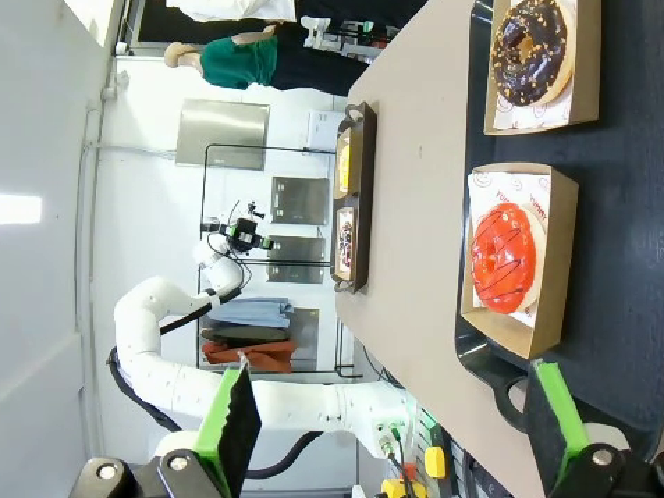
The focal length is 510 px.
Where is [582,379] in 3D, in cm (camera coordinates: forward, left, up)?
(32.5, -17.8, -9.6)

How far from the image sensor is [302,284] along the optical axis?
179.04 inches

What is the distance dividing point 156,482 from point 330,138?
4.504m

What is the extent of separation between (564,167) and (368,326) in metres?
0.646

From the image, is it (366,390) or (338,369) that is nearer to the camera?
(366,390)

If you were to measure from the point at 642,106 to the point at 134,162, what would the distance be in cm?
465.5

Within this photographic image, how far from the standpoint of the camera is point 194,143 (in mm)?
4455

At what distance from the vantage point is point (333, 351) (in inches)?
180.11

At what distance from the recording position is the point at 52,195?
134.64 inches

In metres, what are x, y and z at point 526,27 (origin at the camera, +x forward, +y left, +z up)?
(0.353, -0.151, 0.177)

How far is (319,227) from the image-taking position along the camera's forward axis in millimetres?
4547

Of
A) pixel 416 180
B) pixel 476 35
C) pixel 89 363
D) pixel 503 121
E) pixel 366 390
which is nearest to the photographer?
pixel 503 121

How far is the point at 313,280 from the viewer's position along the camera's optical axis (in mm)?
4557

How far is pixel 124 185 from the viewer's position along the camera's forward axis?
4.391 m

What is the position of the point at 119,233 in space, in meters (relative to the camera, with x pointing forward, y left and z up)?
(4.387, 1.967, 0.137)

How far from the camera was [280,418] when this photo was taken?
1.071 meters

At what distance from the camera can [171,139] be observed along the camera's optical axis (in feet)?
14.547

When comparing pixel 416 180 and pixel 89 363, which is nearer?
pixel 416 180

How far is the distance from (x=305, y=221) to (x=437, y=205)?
3.929 meters

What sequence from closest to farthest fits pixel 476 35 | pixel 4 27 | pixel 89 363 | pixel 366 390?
1. pixel 476 35
2. pixel 366 390
3. pixel 4 27
4. pixel 89 363

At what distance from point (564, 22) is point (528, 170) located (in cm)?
11.7

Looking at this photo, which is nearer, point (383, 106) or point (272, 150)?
point (383, 106)

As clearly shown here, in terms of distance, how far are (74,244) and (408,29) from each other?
3967mm
